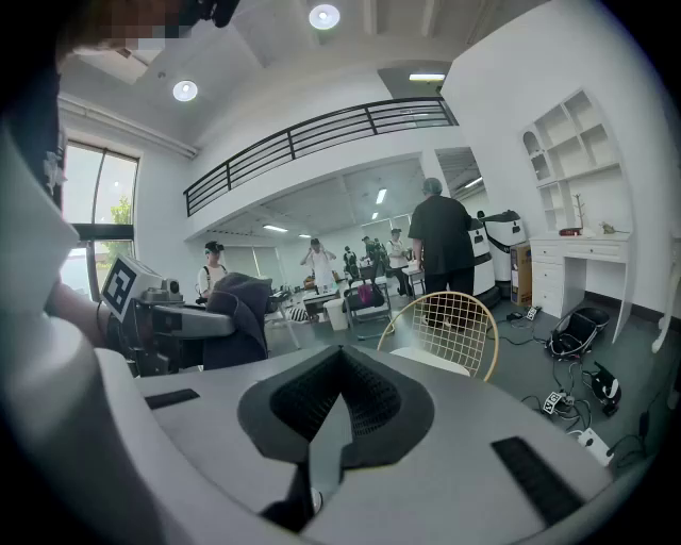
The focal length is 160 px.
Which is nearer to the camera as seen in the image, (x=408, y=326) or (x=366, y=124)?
(x=408, y=326)

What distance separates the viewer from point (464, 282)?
52.83 inches

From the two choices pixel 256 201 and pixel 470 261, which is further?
pixel 256 201

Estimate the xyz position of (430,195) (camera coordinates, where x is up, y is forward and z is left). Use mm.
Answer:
(702, 1384, -851)

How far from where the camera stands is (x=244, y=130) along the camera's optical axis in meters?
2.509

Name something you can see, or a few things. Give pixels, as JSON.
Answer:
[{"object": "chair", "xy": [443, 329]}]

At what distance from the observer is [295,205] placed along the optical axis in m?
4.070

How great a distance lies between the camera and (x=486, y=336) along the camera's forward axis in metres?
1.131

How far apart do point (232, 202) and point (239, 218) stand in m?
1.226

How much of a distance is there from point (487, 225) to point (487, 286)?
80.4 cm

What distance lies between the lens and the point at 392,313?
2421 millimetres

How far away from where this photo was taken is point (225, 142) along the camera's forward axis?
2.568 m

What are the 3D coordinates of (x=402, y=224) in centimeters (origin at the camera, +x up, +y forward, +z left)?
(167.9, 592.9, -231.4)

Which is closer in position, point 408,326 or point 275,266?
point 408,326

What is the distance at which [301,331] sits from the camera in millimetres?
2581

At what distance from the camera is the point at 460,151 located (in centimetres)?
217.8

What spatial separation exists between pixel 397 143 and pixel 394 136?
131 millimetres

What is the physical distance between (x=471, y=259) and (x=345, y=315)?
1.697 metres
